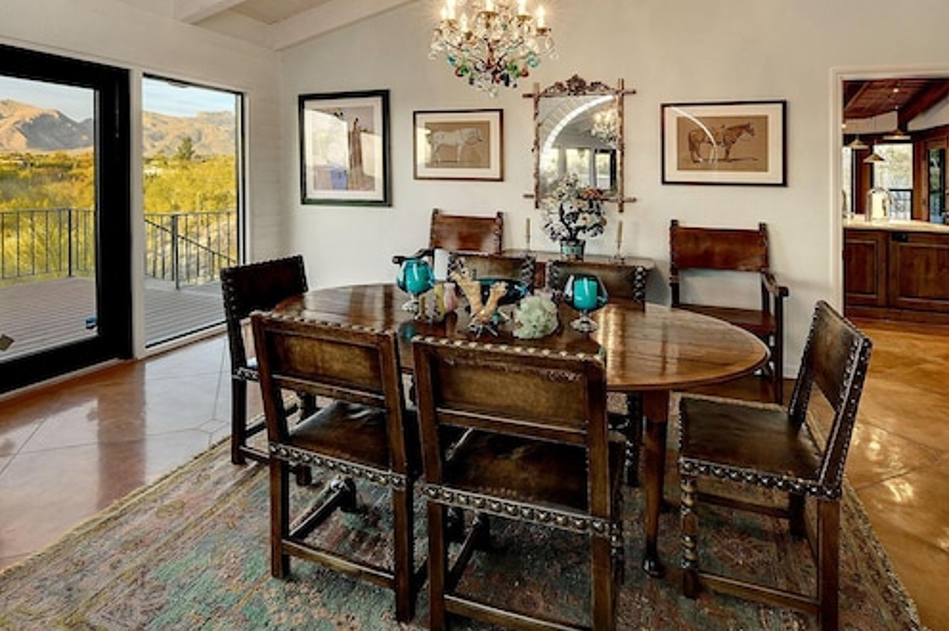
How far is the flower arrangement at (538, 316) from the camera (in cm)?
214.6
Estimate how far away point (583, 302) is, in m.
2.27
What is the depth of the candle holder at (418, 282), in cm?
251.6
